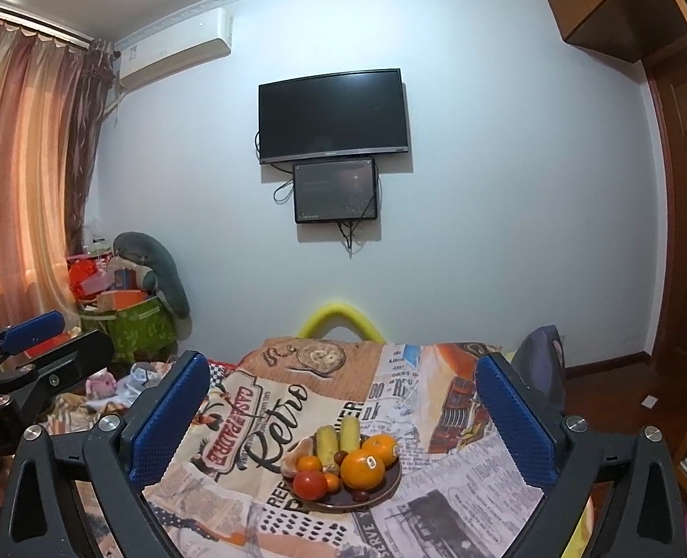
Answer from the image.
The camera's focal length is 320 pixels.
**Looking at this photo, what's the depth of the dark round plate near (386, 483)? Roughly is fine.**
Approximately 0.4 metres

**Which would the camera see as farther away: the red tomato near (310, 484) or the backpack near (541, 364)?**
The backpack

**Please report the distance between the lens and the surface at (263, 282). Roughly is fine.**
Approximately 1.7 metres

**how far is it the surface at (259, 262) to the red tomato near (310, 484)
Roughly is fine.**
Approximately 1.4 metres

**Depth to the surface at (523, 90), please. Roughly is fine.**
Approximately 1.3 metres

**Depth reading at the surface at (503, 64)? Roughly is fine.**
Approximately 1.3 metres

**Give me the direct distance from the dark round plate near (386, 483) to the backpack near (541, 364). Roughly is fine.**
Approximately 1.3 metres

